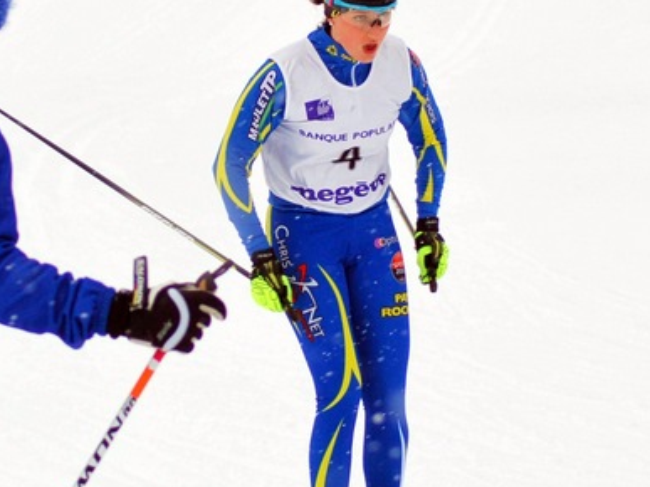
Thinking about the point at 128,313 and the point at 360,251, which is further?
the point at 360,251

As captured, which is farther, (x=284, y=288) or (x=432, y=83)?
(x=432, y=83)

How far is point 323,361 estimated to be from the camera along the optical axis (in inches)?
345

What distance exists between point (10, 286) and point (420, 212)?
5.00m

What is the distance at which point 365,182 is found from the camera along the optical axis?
9.16 metres

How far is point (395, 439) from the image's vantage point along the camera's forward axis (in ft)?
30.0

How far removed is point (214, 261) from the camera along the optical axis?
18.0m

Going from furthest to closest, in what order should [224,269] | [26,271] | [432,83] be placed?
[432,83], [224,269], [26,271]

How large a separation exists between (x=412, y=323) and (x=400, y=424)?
656 centimetres

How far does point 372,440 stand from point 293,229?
2.55 feet

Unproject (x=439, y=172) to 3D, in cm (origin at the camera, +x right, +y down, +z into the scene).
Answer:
(41, -26, 990)

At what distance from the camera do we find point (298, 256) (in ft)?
29.3

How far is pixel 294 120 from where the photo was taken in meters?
8.90

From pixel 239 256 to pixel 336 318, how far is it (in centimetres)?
925

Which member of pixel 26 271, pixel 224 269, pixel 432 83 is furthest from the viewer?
pixel 432 83

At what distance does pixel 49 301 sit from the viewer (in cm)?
513

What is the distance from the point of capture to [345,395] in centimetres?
882

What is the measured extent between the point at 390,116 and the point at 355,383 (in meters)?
0.98

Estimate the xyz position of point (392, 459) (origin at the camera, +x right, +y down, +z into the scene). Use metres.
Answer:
(0.23, 0.72, 9.15)

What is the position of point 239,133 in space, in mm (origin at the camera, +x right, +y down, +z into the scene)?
(-274, -352, 8756)

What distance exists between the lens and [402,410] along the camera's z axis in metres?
9.16

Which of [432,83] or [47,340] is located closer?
[47,340]

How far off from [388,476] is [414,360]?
5208 millimetres
